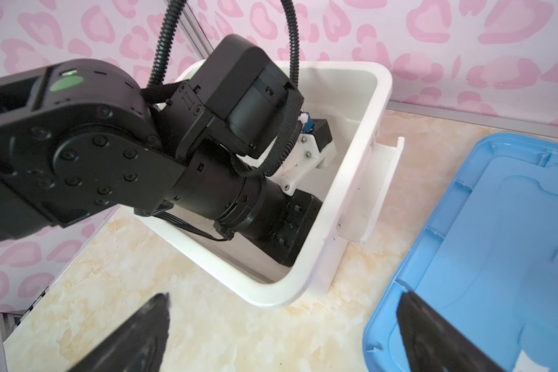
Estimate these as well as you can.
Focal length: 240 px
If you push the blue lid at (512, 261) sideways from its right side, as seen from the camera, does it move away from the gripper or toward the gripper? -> toward the gripper
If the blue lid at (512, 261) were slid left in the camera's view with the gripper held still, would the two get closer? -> yes
